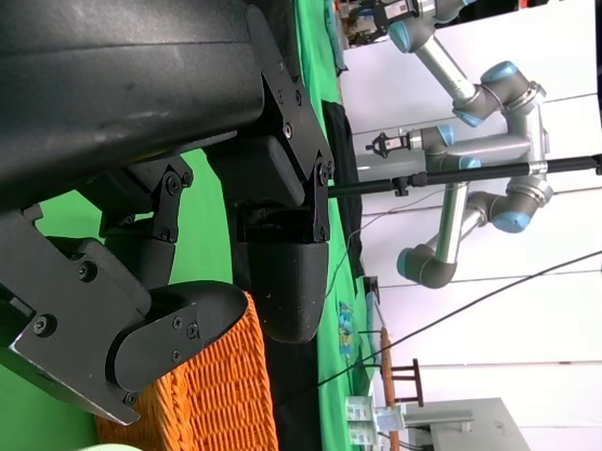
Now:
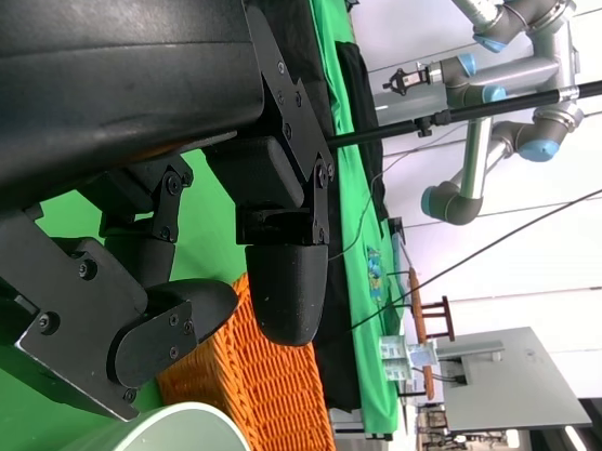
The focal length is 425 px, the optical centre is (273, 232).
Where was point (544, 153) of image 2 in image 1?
[516, 224]
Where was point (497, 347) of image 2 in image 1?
[466, 417]
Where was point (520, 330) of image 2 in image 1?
[490, 400]
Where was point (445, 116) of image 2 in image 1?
[421, 178]
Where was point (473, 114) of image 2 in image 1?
[449, 178]
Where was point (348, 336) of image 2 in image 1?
[313, 394]
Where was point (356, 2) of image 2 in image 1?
[346, 69]
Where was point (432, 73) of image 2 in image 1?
[413, 139]
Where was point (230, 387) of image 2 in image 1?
[170, 433]
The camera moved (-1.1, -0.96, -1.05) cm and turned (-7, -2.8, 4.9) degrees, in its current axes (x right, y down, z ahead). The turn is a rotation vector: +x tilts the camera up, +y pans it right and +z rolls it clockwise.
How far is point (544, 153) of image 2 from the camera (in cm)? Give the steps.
Match in image 1: (516, 224)
Lens distortion: small
With the camera's turn undone = (516, 224) rotated by (7, 2.8, -4.9) degrees = (544, 148)
Parallax in y = 148 - 153 = -5 px, too small to triangulate
Depth by eye ~ 145.0 cm
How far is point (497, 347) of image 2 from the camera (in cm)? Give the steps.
Match in image 1: (466, 417)
Lens distortion: small
With the camera's turn undone = (466, 417) rotated by (7, 2.8, -4.9) degrees = (496, 344)
Parallax in y = 344 - 347 = -3 px, too small to triangulate
Depth by eye ~ 139.6 cm
